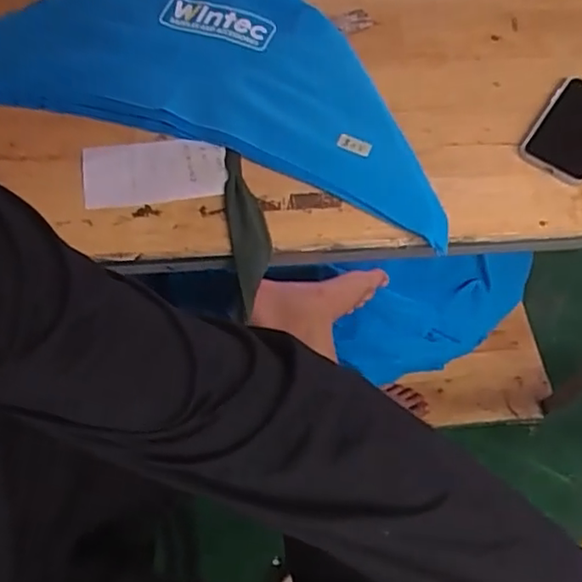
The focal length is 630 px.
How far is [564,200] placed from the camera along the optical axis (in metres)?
0.644

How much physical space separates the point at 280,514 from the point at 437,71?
552 millimetres

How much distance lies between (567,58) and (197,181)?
1.514 ft

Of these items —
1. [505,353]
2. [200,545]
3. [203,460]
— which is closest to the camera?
[203,460]

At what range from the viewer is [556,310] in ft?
4.836

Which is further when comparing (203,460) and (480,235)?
(480,235)

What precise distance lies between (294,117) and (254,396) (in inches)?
16.00

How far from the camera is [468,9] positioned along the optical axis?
0.761 metres

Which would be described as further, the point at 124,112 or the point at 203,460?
the point at 124,112

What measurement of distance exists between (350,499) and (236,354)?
0.100 m

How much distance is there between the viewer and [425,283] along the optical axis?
99.8cm

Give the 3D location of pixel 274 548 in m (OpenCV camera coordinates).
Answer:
(-0.014, 0.211, 0.521)

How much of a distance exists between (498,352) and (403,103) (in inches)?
30.03

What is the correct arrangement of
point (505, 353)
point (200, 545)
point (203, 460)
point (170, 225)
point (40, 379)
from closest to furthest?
point (40, 379) → point (203, 460) → point (200, 545) → point (170, 225) → point (505, 353)

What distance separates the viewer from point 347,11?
0.745 m

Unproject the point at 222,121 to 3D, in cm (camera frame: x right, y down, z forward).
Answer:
(-6.8, -16.7, 61.1)

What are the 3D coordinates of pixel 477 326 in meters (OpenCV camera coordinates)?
(0.296, 0.056, 1.017)

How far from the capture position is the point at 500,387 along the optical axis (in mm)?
1258

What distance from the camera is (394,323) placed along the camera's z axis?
99.4 cm

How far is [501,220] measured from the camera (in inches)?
24.29

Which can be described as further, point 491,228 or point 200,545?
point 491,228

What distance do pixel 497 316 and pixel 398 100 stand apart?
0.478 meters

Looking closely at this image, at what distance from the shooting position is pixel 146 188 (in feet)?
1.933
